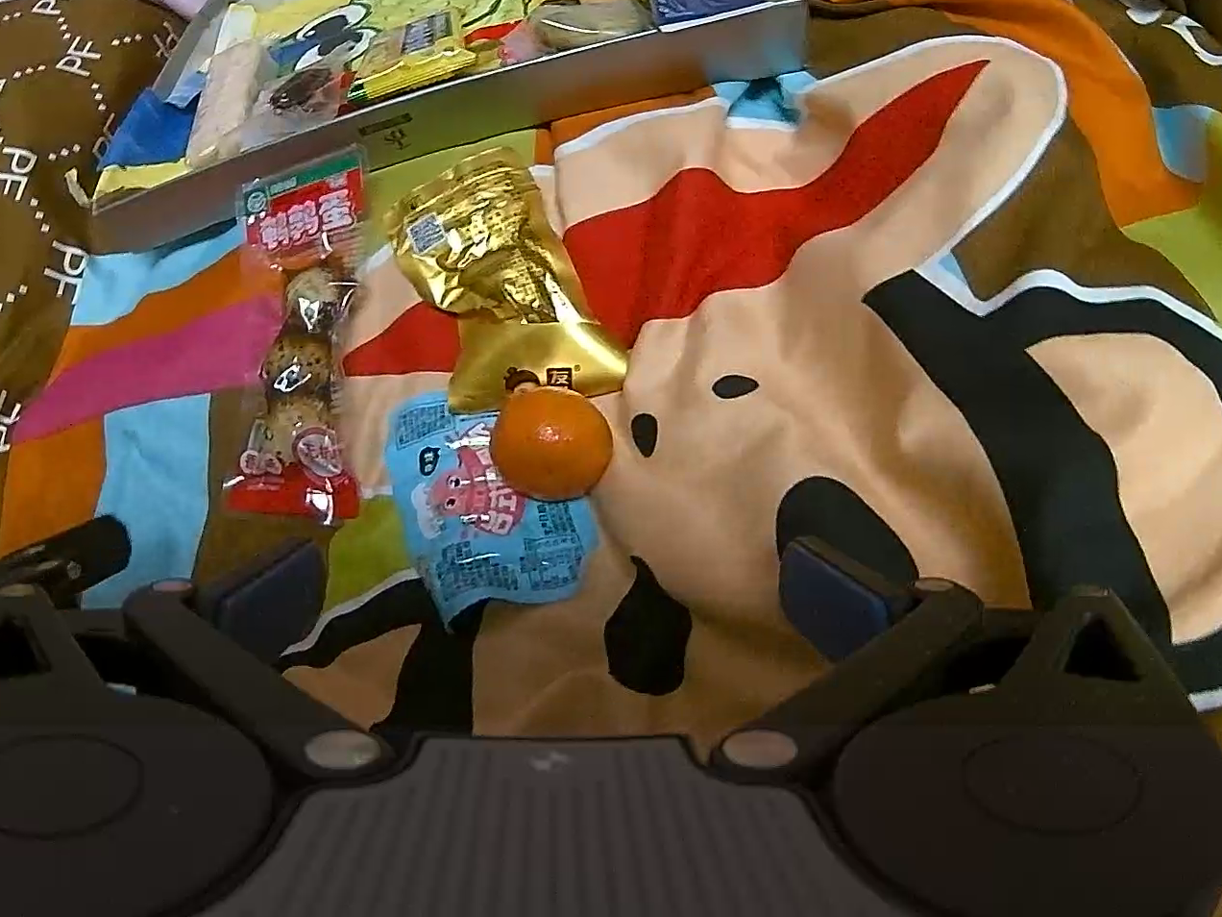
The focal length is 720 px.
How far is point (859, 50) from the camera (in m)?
0.244
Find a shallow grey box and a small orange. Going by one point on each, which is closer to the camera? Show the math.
Shallow grey box: pixel (763, 38), depth: about 25.3 cm
Small orange: pixel (549, 442), depth: about 21.2 cm
Depths: 21.2 < 25.3
Closer to the camera: small orange
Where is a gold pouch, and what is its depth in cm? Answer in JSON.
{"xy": [475, 242], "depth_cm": 25.7}
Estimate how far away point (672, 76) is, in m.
0.267
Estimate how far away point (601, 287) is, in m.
0.254
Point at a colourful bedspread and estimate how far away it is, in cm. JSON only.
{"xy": [970, 299], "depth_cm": 15.7}
